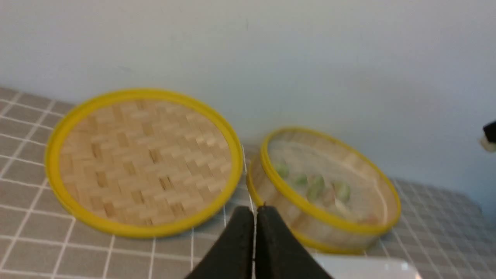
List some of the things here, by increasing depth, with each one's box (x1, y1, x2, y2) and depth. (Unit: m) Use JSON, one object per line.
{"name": "round woven bamboo tray", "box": [45, 89, 243, 237], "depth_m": 0.497}
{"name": "green vegetable", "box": [274, 163, 289, 179], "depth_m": 0.590}
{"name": "green vegetable", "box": [294, 174, 308, 186], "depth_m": 0.592}
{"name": "green vegetable", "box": [307, 176, 325, 203], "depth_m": 0.597}
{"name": "green vegetable", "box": [333, 181, 351, 203], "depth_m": 0.600}
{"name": "round woven bamboo tray", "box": [246, 128, 401, 254], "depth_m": 0.661}

